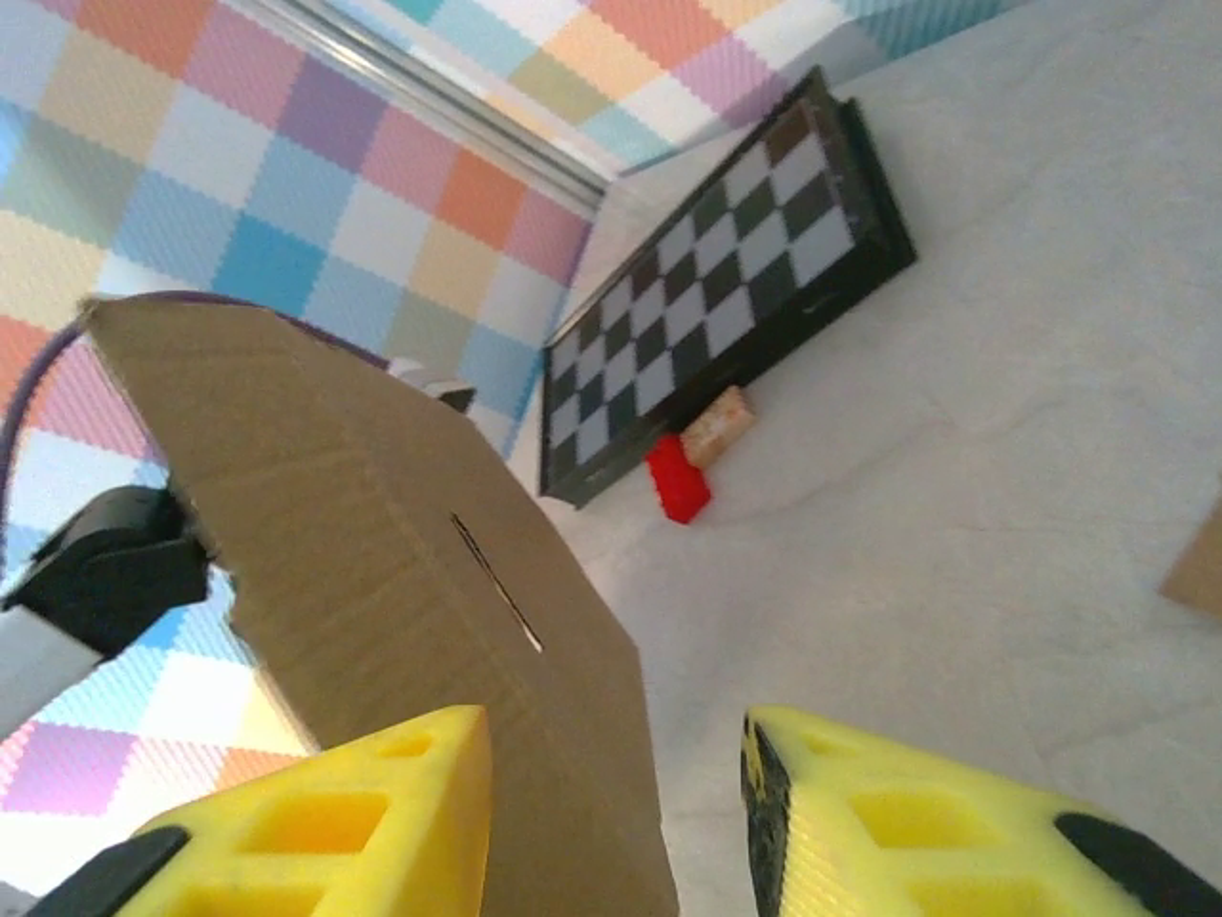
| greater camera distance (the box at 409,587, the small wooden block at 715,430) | The small wooden block. |
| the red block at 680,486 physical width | 33 mm. |
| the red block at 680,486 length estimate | 66 mm. |
